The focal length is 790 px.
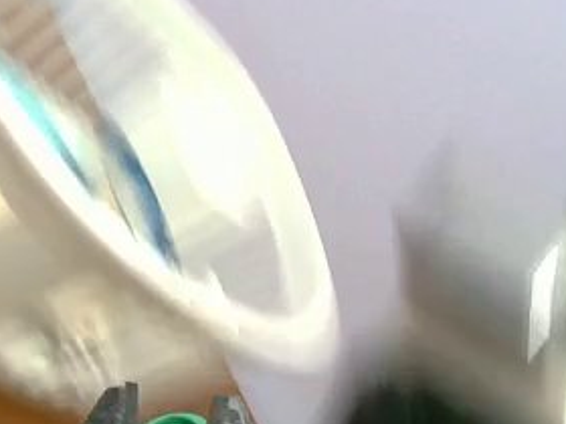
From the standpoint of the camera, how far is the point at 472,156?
2.493 feet

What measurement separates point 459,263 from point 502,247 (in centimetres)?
3.6

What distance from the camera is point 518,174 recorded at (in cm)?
74.6

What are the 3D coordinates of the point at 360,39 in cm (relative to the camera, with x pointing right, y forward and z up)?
(7.5, 79.7, 16.8)

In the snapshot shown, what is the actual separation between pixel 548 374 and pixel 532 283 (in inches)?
1.52

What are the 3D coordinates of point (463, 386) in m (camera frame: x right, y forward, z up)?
(0.047, 0.207, -0.046)

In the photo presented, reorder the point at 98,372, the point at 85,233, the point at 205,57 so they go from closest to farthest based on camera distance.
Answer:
the point at 85,233, the point at 98,372, the point at 205,57

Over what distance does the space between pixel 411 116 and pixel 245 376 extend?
0.999 ft

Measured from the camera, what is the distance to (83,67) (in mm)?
679

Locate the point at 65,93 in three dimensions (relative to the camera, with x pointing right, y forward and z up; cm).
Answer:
(-18.9, 68.1, 10.2)

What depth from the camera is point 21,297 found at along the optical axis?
0.406 meters

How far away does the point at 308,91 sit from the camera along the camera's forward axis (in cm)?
81.4

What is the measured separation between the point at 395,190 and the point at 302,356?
0.332 m

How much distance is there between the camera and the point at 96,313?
0.455 m

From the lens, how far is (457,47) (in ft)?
2.514

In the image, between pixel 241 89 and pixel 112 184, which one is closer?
pixel 112 184

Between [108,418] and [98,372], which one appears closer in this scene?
[108,418]

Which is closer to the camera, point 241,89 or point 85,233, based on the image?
point 85,233

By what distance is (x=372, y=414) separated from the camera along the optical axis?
207 mm

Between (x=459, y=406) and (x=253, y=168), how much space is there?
1.699 feet

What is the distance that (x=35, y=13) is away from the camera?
0.634 m

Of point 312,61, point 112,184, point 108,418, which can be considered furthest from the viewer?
point 312,61

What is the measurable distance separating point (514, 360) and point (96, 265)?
0.235 m
